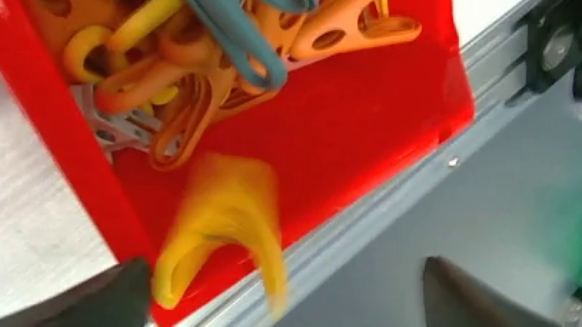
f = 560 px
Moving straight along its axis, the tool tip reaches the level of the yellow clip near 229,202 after 0.02 m.
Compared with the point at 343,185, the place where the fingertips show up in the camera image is lower.
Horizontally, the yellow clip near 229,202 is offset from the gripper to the left.
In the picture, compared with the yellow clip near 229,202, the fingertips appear lower.
